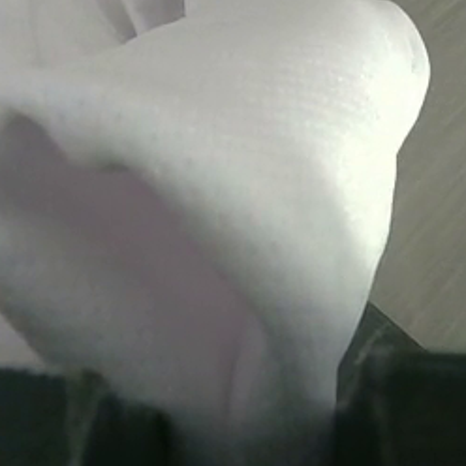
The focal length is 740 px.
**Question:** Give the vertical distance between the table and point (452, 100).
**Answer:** 0 mm

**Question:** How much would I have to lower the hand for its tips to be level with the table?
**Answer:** 123 mm

